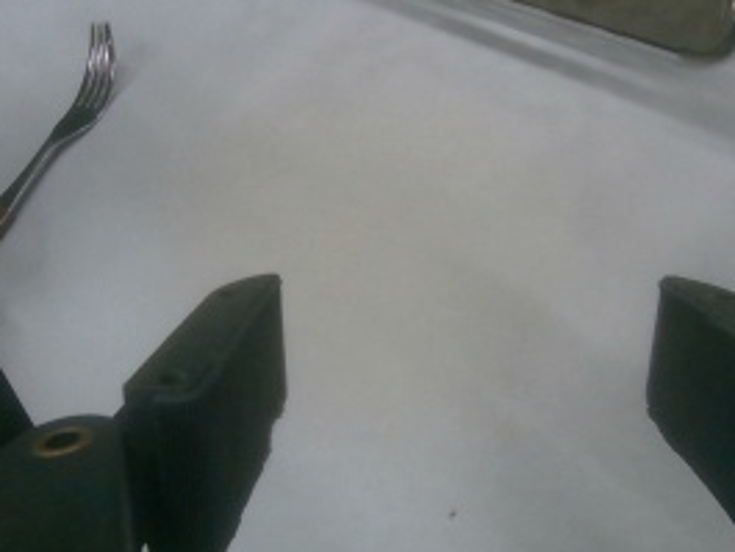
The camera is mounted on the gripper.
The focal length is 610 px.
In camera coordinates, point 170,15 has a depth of 33.1 centimeters.
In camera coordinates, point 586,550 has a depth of 14.7 centimeters.
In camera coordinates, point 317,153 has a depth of 24.4 centimeters.
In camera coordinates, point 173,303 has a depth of 23.2 centimeters.
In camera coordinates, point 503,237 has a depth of 19.7 centimeters.
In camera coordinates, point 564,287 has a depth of 18.1 centimeters.
